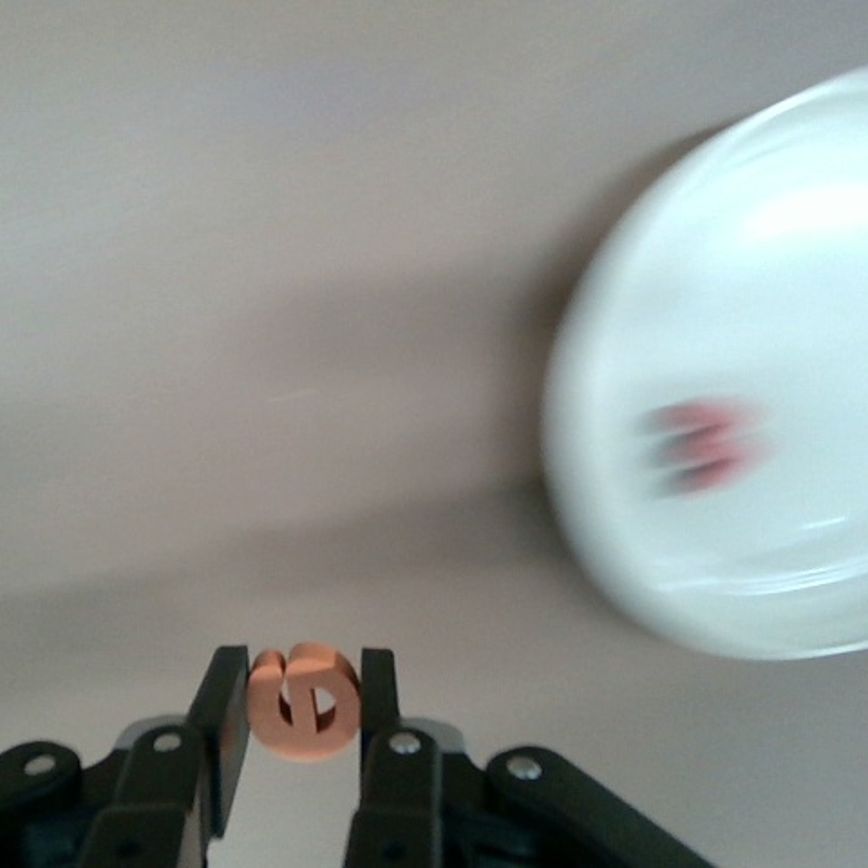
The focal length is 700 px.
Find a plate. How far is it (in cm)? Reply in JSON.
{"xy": [736, 398], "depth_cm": 25.1}
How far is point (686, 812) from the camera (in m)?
0.305
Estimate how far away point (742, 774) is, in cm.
30.2
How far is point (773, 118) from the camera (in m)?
0.210
